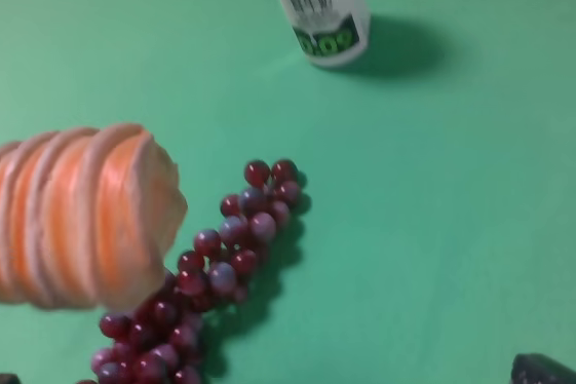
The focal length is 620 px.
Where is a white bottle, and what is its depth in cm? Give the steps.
Location: (324, 20)
Edge pixels: (291, 25), (369, 25)
Apparent size = 369 - 291 = 78 px
Real size ~ 6.1 cm
Depth = focal length * real size / apparent size = 620 * 6.1 / 78 = 48.5 cm
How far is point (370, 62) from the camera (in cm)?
48.6
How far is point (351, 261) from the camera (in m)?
0.403
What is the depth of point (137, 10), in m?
0.658
